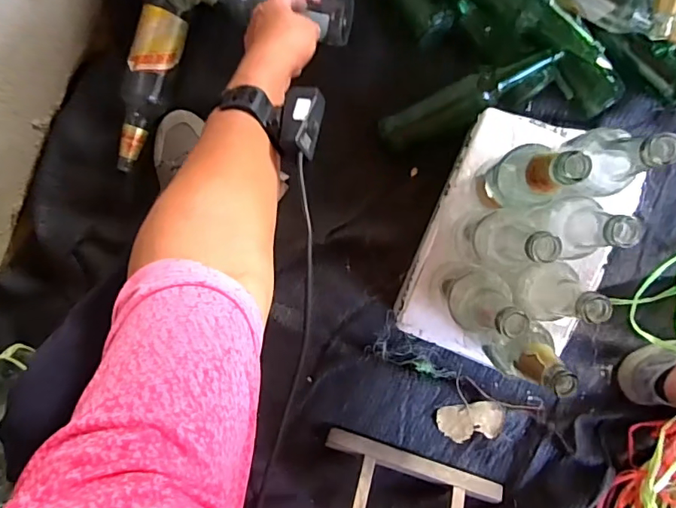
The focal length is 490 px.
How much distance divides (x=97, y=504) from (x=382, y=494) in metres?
0.716

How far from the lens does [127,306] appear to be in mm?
300

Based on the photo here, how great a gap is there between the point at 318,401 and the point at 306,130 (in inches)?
19.27

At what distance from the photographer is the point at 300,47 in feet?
1.765

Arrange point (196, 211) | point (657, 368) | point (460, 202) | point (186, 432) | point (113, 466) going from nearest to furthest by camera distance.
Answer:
point (113, 466), point (186, 432), point (196, 211), point (460, 202), point (657, 368)

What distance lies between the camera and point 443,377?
0.772 m

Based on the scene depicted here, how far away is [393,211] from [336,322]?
20.0 centimetres

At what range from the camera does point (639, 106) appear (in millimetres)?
748

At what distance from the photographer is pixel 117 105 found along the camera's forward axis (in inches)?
29.85

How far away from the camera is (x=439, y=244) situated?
26.05 inches

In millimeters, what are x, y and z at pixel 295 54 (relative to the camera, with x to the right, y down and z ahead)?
(-43, -203, 530)

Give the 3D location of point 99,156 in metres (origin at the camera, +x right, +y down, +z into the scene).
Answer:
(-0.354, -0.142, 0.761)

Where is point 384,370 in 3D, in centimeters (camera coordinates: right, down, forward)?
(7.4, 18.5, 76.7)

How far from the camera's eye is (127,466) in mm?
204

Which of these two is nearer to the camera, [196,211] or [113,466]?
[113,466]

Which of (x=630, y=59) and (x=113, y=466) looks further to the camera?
(x=630, y=59)

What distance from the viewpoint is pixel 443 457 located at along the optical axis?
0.795 m

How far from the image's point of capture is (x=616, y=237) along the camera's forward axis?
0.402 m

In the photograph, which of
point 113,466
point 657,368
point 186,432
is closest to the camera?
point 113,466

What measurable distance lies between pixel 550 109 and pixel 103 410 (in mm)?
739

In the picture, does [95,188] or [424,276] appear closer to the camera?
[424,276]

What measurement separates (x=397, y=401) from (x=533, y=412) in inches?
8.81

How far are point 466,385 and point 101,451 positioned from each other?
683 millimetres
